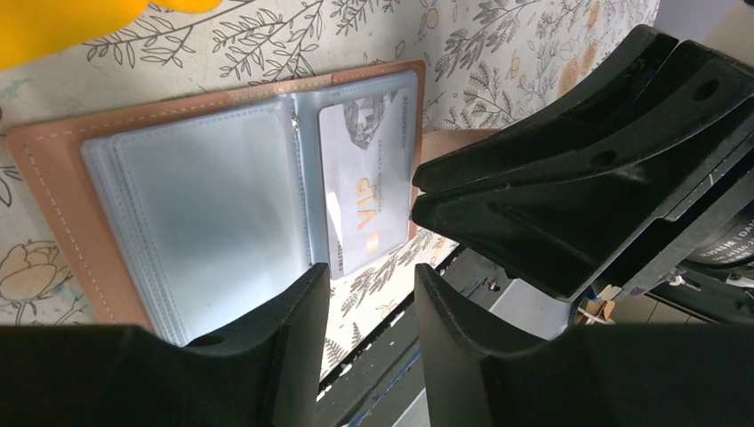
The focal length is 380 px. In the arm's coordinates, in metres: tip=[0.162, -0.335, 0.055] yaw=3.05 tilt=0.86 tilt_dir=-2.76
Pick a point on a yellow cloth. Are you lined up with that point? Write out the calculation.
Yellow cloth: pixel (45, 26)
Going straight down, the gripper lands at: (310, 228)
Offset right in the image ≈ -0.071 m
Offset up in the image ≈ 0.085 m
Image right, in the arm's axes = (cos(yaw), sin(yaw)) = (cos(3.05), sin(3.05)) = (-0.996, 0.091)
Image up, in the arm's axes = (-sin(yaw), cos(yaw)) = (-0.091, -0.996)
Move = offset right · image right + offset up · image up = -0.071 · (-0.996, 0.091) + 0.085 · (-0.091, -0.996) = (0.063, -0.091) m
New position = tip + move = (0.162, -0.335) + (0.063, -0.091) = (0.225, -0.426) m
Distance to move = √(0.063² + (-0.091)²) = 0.111 m
Lined up (within 0.02 m)? 0.111 ≥ 0.02, so no
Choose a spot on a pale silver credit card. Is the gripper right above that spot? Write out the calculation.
Pale silver credit card: pixel (367, 126)
Going straight down, the gripper lands at: (310, 228)
Offset right in the image ≈ 0.033 m
Offset up in the image ≈ 0.040 m
Image right, in the arm's axes = (cos(yaw), sin(yaw)) = (cos(3.05), sin(3.05)) = (-0.996, 0.091)
Image up, in the arm's axes = (-sin(yaw), cos(yaw)) = (-0.091, -0.996)
Move = offset right · image right + offset up · image up = 0.033 · (-0.996, 0.091) + 0.040 · (-0.091, -0.996) = (-0.037, -0.037) m
New position = tip + move = (0.162, -0.335) + (-0.037, -0.037) = (0.125, -0.372) m
Distance to move = √((-0.037)² + (-0.037)²) = 0.052 m
Lined up (within 0.02 m)? 0.052 ≥ 0.02, so no
